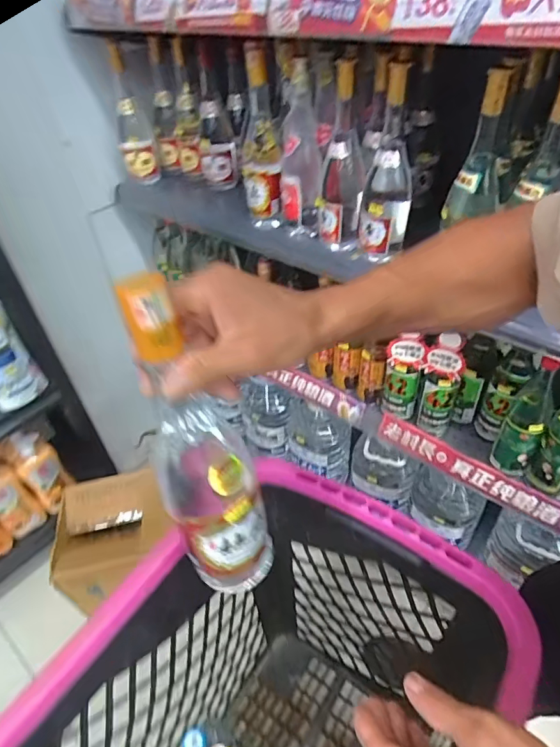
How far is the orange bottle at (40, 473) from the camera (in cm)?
117.5
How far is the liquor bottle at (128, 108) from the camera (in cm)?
101.6
